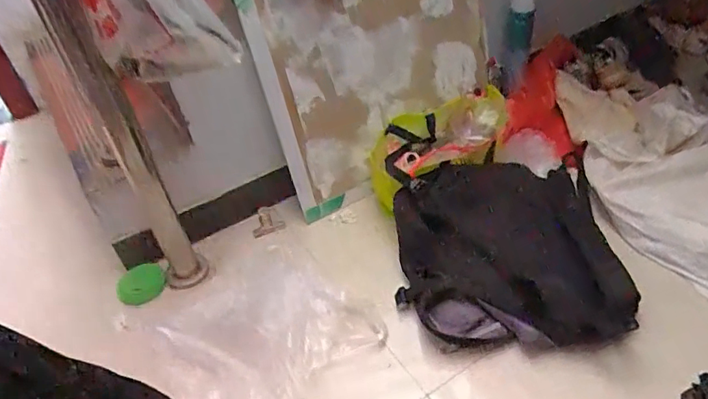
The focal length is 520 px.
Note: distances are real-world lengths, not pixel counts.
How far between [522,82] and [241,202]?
0.881 m

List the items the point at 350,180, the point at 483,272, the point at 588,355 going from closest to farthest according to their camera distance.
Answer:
the point at 588,355, the point at 483,272, the point at 350,180

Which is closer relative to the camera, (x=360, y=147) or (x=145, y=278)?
(x=145, y=278)

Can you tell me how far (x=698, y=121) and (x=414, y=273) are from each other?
769 mm

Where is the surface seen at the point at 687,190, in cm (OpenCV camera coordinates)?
(72.3, -1.9, 112.7)

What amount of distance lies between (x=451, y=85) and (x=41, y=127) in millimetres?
1328

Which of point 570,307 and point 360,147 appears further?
point 360,147

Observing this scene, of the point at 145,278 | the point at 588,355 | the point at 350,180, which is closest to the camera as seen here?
the point at 588,355

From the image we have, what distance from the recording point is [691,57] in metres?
1.513

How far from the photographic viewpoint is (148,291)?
1.146 meters

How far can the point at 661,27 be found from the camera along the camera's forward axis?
1488mm

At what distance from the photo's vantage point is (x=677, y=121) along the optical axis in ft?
3.990

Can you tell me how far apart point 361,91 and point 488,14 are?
1.224ft

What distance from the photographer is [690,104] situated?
141.0 cm

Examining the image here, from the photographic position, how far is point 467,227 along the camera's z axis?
1088mm

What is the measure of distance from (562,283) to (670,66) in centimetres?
96.4

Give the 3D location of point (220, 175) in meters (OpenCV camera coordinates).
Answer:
(-0.334, -0.061, 1.302)

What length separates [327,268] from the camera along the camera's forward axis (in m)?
1.191

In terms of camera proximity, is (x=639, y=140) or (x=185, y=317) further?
(x=639, y=140)

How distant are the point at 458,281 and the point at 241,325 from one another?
45.3 cm

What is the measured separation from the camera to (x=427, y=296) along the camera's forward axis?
104.9 centimetres

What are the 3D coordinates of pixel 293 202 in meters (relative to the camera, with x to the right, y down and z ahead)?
(-0.156, 0.008, 1.336)

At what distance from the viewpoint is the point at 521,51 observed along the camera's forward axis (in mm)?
1469
